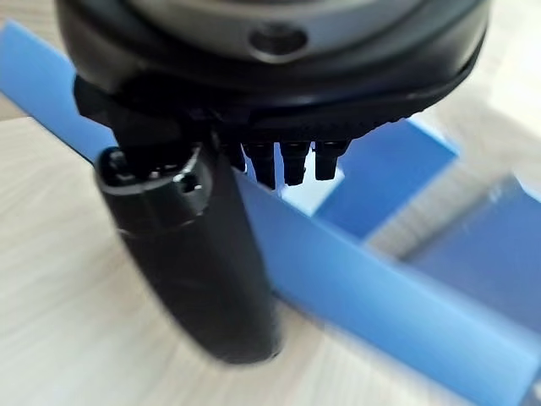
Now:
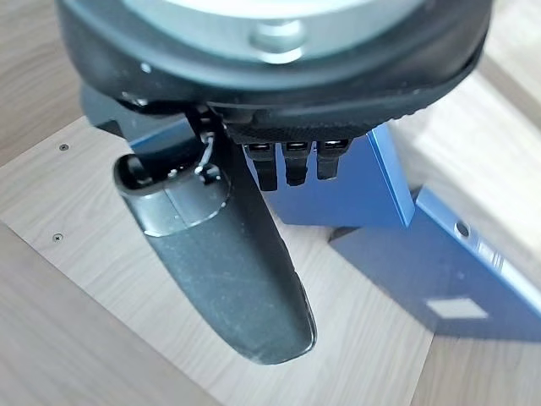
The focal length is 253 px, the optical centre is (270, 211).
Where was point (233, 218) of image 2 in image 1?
on the gripper
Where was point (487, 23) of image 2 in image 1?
on the gripper
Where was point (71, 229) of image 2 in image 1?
out of view
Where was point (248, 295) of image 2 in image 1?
moved
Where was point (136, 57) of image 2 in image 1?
on the gripper
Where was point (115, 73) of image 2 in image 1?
on the gripper
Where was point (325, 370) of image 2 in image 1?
out of view
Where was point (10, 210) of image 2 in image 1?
out of view
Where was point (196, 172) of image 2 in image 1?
moved
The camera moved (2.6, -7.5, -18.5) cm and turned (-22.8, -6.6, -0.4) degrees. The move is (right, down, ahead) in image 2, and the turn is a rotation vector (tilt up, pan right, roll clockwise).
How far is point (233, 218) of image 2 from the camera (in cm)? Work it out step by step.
Match in image 1: it moves with the camera, so can't triangulate
Estimated depth ~ 6.1 cm
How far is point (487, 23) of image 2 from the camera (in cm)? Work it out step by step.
Match in image 1: it moves with the camera, so can't triangulate
Estimated depth ~ 4.2 cm
